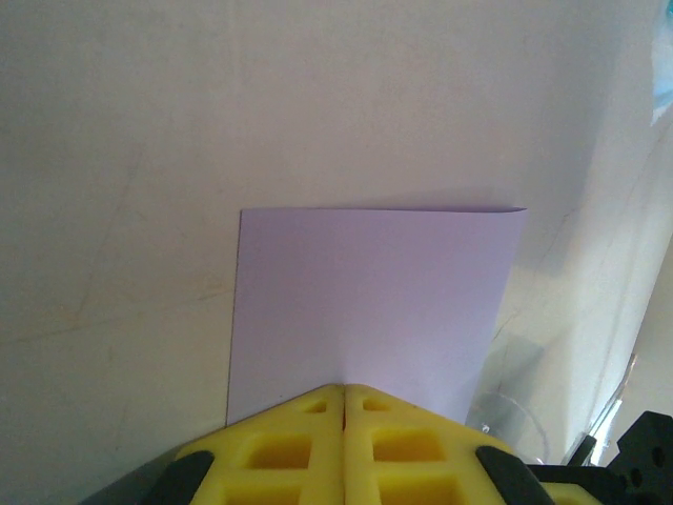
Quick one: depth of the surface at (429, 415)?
75 mm
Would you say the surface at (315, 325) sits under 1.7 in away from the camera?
no
